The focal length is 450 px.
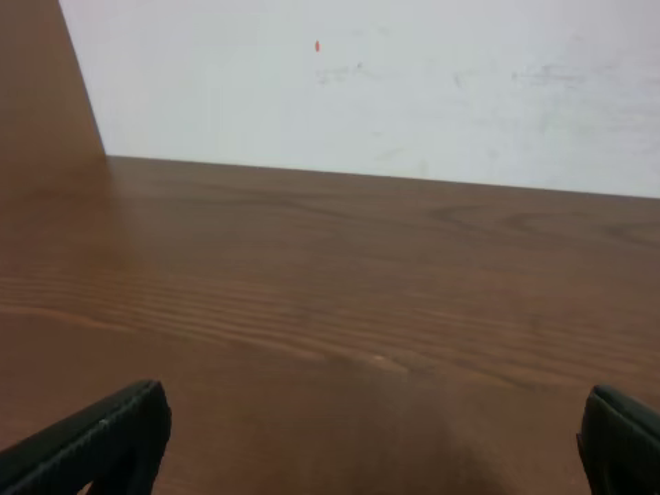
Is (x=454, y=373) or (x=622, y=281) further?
(x=622, y=281)

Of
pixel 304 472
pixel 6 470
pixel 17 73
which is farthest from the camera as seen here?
pixel 17 73

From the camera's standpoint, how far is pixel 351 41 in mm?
545

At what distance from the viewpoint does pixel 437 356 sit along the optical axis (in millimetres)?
327

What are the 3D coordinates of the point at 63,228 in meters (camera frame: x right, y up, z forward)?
(-0.293, 0.020, 0.521)

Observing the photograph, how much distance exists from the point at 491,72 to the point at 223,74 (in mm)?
347

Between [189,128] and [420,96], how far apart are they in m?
0.334

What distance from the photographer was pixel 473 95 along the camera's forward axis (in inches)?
21.22

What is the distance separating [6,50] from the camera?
0.578 m

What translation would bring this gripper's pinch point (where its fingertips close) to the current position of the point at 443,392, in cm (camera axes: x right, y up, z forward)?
(7.0, -6.6, 20.4)

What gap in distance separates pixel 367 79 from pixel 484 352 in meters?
0.381

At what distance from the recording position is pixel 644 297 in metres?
0.371

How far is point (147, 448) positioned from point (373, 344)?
26.2 centimetres

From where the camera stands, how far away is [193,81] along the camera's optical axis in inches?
24.63

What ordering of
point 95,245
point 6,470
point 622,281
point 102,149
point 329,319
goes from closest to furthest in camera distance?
point 6,470, point 329,319, point 622,281, point 95,245, point 102,149

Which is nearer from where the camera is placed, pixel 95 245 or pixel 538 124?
pixel 95 245

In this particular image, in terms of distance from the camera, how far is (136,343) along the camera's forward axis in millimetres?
358

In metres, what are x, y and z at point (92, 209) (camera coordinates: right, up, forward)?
(-0.282, 0.045, 0.560)

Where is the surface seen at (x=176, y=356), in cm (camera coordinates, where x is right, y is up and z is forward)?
(-11.3, -8.1, 34.3)

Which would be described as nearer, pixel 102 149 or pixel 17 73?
pixel 17 73

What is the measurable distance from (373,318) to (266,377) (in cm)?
10.0

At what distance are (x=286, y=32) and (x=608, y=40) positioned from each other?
14.83 inches

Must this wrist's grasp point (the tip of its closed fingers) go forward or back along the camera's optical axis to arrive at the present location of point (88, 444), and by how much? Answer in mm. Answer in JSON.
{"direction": "back", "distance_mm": 20}

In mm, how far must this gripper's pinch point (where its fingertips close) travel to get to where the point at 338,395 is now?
219

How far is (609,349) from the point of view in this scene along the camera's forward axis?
321 millimetres

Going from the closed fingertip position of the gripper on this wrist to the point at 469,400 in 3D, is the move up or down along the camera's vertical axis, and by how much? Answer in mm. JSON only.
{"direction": "down", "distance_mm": 69}

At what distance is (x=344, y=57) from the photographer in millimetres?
556
